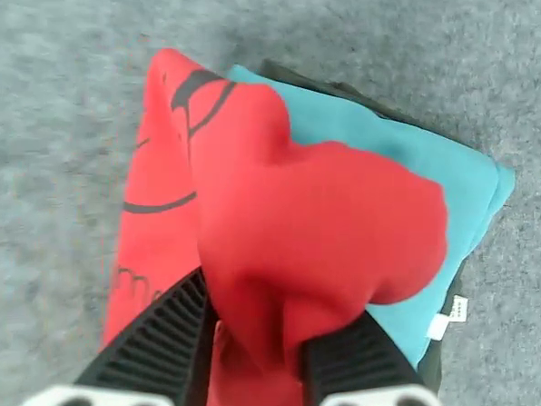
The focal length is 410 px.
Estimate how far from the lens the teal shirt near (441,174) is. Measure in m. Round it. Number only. 0.19
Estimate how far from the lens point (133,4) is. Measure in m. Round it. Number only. 0.22
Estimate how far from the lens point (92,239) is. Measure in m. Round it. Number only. 0.23
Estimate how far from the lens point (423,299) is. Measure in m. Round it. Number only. 0.21
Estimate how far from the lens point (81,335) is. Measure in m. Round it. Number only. 0.23
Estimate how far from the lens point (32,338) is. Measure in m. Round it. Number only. 0.22
